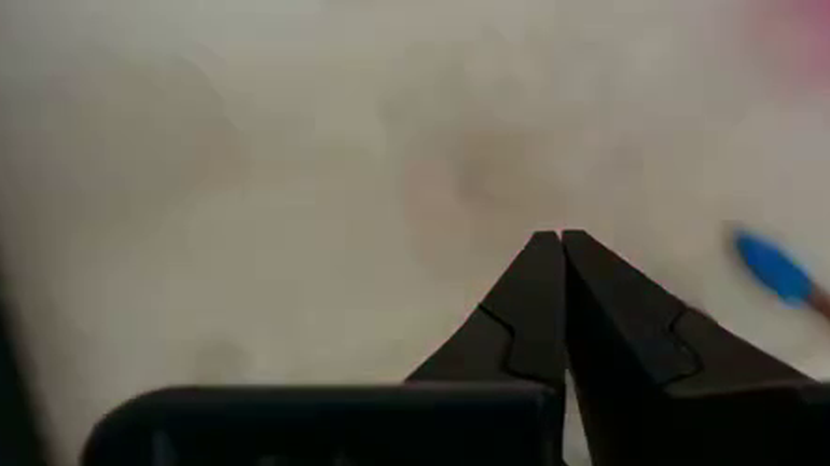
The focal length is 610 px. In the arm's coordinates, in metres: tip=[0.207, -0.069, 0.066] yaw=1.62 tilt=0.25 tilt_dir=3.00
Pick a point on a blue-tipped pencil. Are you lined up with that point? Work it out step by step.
Blue-tipped pencil: pixel (812, 295)
Where the gripper would land: (519, 175)
Error right in the picture: about 0.099 m
Error up in the picture: about -0.041 m
Picture right, in the arm's axes = (cos(yaw), sin(yaw)) = (cos(1.62), sin(1.62)) = (-0.049, 0.999)
Picture up, in the arm's axes = (-sin(yaw), cos(yaw)) = (-0.999, -0.049)
Move = error right * picture right + error up * picture up = 0.099 * (-0.049, 0.999) + (-0.041) * (-0.999, -0.049) = (0.036, 0.101) m
Goal = tip + move = (0.207, -0.069) + (0.036, 0.101) = (0.243, 0.032) m
Length of the move = sqrt(0.036^2 + 0.101^2) = 0.107 m
Lined up (within 0.02 m)? 0.107 >= 0.02, so no
